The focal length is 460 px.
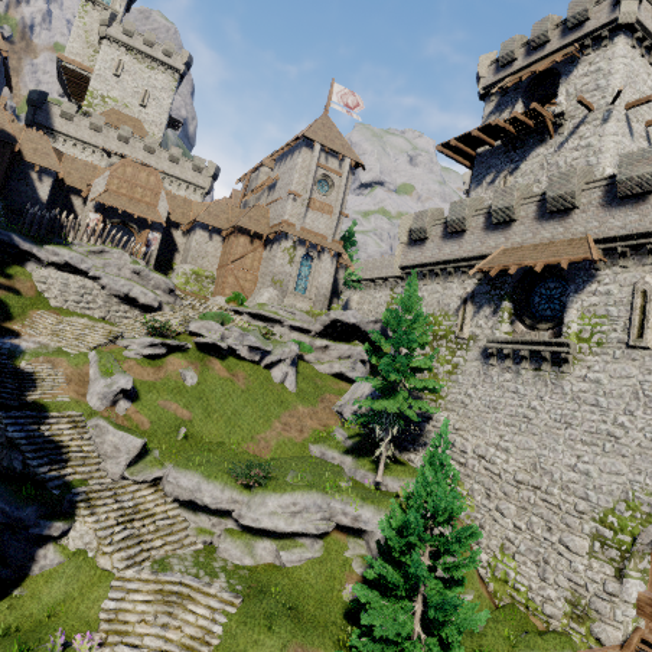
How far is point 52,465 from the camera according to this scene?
17.6 metres

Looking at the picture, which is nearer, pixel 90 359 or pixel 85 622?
pixel 85 622

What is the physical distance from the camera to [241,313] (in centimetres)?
3791

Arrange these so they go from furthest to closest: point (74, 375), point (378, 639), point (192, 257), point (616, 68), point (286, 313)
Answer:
1. point (192, 257)
2. point (286, 313)
3. point (616, 68)
4. point (74, 375)
5. point (378, 639)

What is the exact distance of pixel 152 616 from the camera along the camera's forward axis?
48.2 ft

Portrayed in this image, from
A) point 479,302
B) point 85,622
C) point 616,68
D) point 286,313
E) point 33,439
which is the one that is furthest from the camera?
point 286,313

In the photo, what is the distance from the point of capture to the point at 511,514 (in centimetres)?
1998

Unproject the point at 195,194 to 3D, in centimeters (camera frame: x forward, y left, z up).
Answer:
(5636, 1648, 1666)

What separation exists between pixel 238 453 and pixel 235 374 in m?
6.45

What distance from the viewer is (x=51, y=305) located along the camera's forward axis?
92.6 ft

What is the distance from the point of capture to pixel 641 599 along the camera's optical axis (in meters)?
7.23

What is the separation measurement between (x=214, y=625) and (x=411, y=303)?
15.9 meters

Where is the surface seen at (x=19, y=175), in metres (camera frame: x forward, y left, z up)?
(34.35, 24.01, 11.82)

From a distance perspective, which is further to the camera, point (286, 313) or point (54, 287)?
point (286, 313)

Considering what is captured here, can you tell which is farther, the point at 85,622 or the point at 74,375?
the point at 74,375

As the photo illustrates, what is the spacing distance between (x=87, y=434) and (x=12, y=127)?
1154 inches

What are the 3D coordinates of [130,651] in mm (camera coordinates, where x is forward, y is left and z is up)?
(13660, 5705, -9392)

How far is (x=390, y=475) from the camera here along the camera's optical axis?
2305 cm

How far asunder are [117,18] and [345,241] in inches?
1741

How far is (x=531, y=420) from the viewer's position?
20698 millimetres

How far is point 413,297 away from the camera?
24.0 metres

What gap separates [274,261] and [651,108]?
2796 cm

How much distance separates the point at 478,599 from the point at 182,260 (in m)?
35.8
